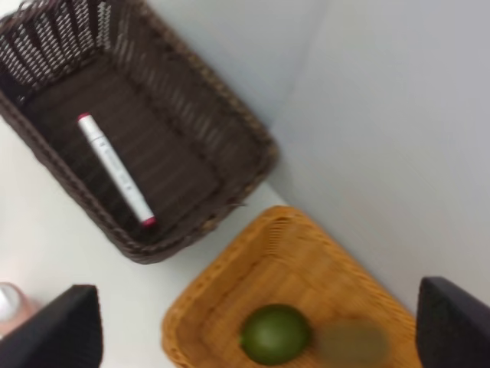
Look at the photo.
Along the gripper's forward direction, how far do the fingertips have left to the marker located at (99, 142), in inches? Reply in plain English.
For the fingertips to be even with the marker located at (99, 142), the arm must advance 15.7 in.
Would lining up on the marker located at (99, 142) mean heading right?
No
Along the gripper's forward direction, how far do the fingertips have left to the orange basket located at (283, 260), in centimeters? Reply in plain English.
The remaining forward travel before the fingers are even with the orange basket located at (283, 260) is 37.7 cm.
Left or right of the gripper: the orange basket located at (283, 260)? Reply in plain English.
To bring the tool in line with the orange basket located at (283, 260), nudge it right.
